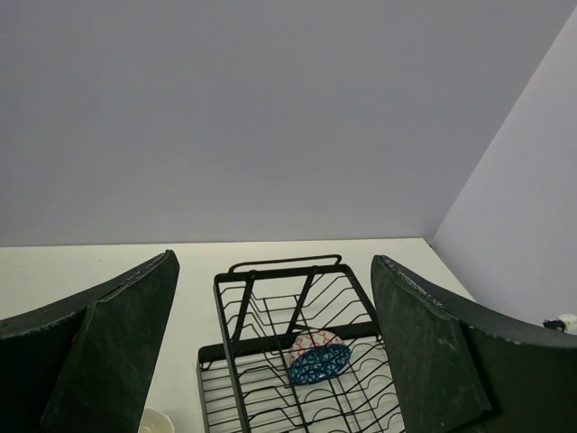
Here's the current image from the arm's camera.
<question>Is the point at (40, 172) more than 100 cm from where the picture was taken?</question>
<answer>no</answer>
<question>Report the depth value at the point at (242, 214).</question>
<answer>83.5 cm</answer>
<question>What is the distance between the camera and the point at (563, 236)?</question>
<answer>77.6 cm</answer>
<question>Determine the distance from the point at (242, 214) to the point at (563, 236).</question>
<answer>72.4 cm</answer>
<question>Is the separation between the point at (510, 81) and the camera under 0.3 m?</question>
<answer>no</answer>
